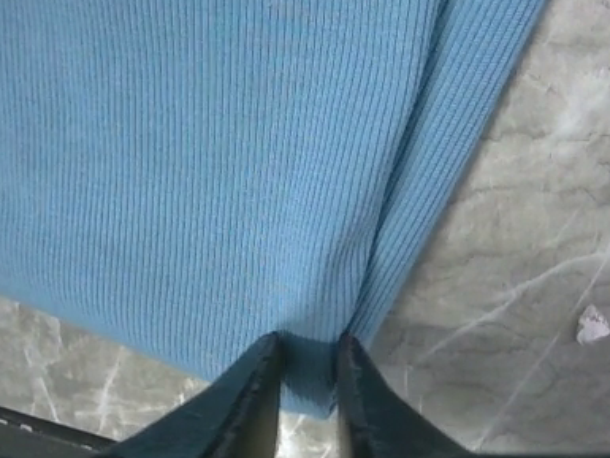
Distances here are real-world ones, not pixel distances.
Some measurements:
How long would a straight line from the spot at [446, 265] to the spot at [106, 225] be? No need to be exact.
Answer:
about 87 mm
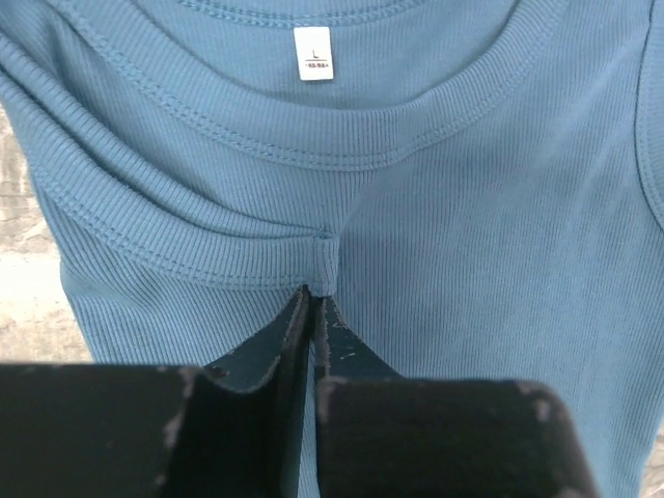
How long would a straight line from the spot at [571, 380] to the spot at [300, 209] be? No need to be exact.
Answer:
about 162 mm
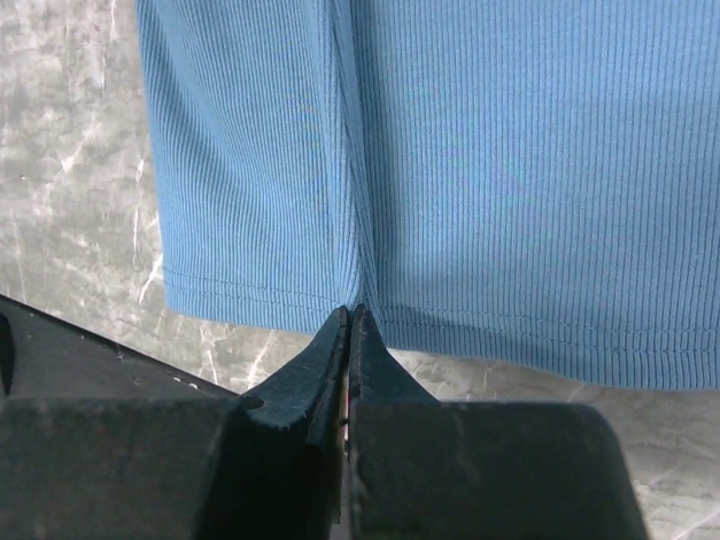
How long would a straight line from the spot at [245, 364] to the spot at [513, 503] be? No need to be exact.
Answer:
about 190 mm
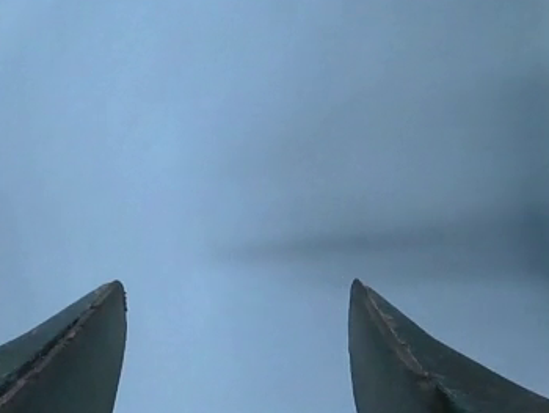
How long would a straight line from the spot at [215, 357] to the spot at [545, 332] be? No need to be exact.
Answer:
about 118 mm
